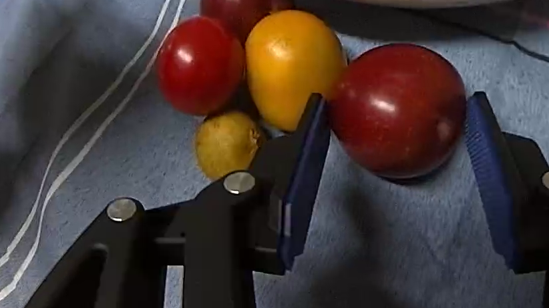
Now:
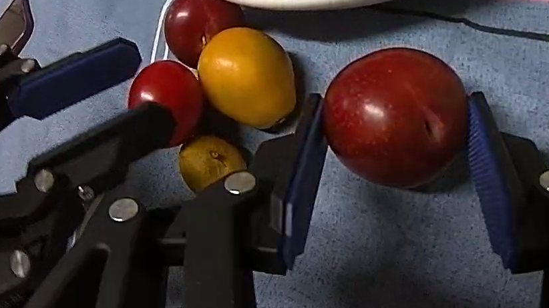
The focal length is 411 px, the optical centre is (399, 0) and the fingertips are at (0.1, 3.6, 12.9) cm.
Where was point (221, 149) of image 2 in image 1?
[254, 130]
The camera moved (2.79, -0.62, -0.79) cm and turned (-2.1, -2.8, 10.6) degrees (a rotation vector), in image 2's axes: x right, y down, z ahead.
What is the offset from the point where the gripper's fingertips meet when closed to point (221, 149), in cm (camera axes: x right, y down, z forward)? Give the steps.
Same point in image 1: (254, 130)
Lens distortion: too large to triangulate
Estimated depth ≈ 13.1 cm
Right of the camera ≈ -6.4 cm
Down from the camera ≈ 5.4 cm
Offset = (right, down, depth) − fingertips = (-6.4, 5.4, 13.1) − (0.1, 3.6, 12.9) = (-6.5, 1.8, 0.2) cm
Between the fingers? no
